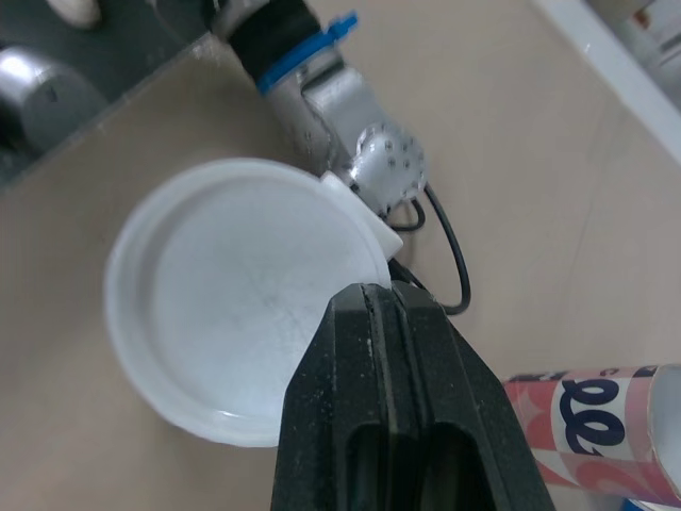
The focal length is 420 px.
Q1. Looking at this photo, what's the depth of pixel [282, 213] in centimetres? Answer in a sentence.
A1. The photo places pixel [282, 213] at a depth of 10.1 cm.

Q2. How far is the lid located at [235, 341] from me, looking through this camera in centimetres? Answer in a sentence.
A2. In camera coordinates, the lid located at [235, 341] has a depth of 10.2 cm.

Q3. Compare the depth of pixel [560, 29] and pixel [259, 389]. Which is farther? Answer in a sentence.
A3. Of pixel [560, 29] and pixel [259, 389], the one farther from the camera is pixel [560, 29].

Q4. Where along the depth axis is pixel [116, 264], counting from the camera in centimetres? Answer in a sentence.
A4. The camera sees pixel [116, 264] at a depth of 9.2 cm.

